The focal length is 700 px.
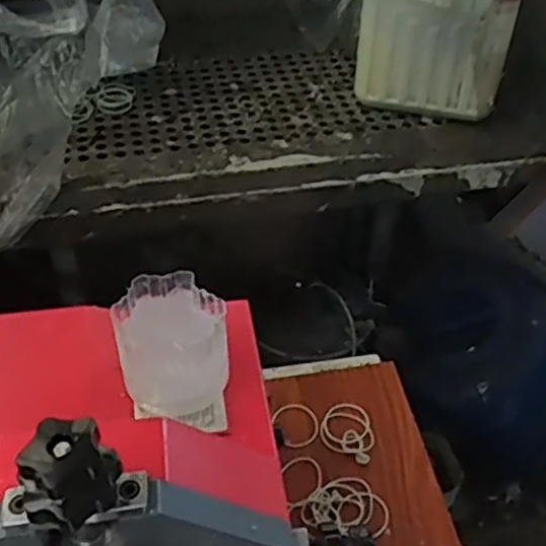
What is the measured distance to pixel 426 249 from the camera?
1322 millimetres

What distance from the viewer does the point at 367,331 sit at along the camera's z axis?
4.212ft

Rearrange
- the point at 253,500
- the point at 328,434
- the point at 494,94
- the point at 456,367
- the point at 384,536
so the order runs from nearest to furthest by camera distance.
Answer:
the point at 253,500
the point at 384,536
the point at 328,434
the point at 494,94
the point at 456,367

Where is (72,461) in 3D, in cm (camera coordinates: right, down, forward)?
(-9.0, 8.5, 32.3)

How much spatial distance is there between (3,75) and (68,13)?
114mm

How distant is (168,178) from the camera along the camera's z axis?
87.3 cm

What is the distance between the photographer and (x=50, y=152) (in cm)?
82.1

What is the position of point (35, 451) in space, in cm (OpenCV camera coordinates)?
(-10.8, 8.1, 32.7)

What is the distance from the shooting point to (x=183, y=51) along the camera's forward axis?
44.32 inches

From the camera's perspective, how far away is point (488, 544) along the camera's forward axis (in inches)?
54.91

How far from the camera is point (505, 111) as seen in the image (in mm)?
979

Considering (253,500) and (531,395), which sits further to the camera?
(531,395)

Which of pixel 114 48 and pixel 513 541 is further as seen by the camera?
pixel 513 541

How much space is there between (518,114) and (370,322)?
49.9cm

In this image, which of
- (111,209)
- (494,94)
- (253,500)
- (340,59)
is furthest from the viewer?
(340,59)

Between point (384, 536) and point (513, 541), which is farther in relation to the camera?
point (513, 541)

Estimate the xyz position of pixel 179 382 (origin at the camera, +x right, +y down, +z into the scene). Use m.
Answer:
(-0.063, 0.073, 0.476)

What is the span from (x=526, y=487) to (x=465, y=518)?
0.142 m

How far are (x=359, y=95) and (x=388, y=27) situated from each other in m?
0.114

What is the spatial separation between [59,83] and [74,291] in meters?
0.552

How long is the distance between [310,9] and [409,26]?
192mm

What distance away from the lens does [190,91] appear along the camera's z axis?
3.407ft

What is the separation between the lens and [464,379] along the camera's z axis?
1.275 m
